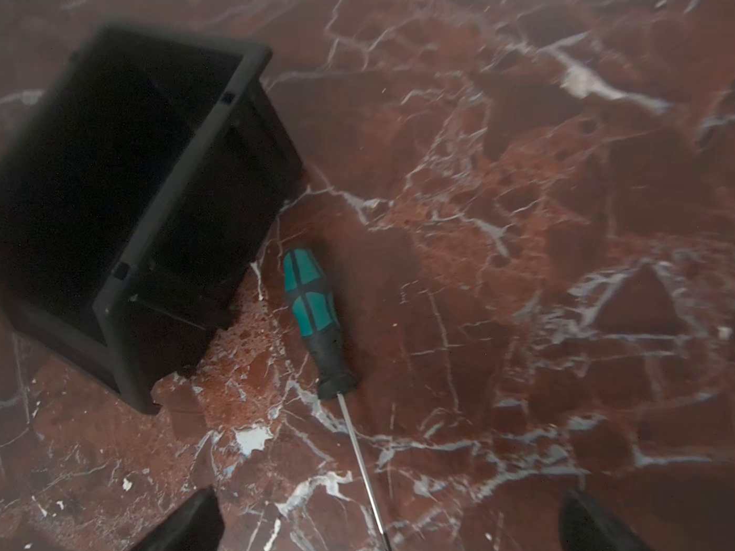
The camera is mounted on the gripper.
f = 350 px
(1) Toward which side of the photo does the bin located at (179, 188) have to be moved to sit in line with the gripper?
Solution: right
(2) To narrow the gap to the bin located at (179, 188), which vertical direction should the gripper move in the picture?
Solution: up
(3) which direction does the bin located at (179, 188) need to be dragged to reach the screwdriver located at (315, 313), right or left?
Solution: right
